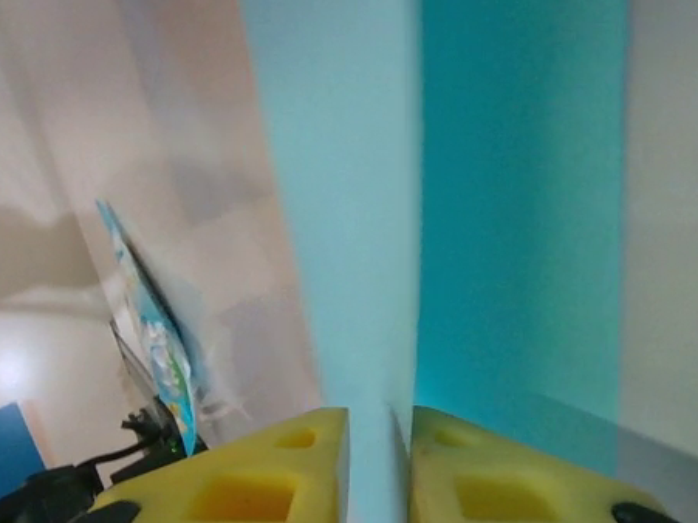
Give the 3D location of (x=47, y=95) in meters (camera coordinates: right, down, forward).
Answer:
(-0.264, -0.146, 0.528)

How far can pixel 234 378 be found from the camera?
30.5cm

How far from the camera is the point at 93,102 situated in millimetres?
356

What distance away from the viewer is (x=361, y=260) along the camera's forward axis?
14.9 cm

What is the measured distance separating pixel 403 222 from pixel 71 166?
0.515 m

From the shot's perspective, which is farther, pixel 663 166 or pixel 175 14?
pixel 175 14

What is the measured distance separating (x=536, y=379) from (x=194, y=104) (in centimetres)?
15.1

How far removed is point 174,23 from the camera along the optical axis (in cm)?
19.4

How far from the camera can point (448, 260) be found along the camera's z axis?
0.383ft

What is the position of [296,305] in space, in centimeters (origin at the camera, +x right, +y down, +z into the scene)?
(-1.7, 1.4, 19.6)

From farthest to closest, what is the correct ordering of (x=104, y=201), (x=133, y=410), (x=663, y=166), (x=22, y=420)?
(x=133, y=410) > (x=22, y=420) > (x=104, y=201) > (x=663, y=166)

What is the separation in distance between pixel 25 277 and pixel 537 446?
704 mm

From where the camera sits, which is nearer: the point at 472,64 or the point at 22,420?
the point at 472,64

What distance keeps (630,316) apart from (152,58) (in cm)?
20.1

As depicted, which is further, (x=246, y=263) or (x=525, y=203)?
(x=246, y=263)

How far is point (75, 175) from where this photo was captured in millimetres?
560

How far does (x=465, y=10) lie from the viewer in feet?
0.290

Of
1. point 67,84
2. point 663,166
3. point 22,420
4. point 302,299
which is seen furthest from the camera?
point 22,420

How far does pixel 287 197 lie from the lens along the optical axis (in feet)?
0.563

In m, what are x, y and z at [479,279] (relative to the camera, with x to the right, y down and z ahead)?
(0.024, 0.003, 0.111)

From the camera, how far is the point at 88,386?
0.758 meters

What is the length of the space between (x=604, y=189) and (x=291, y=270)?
0.120 m

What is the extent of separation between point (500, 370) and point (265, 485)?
0.188ft
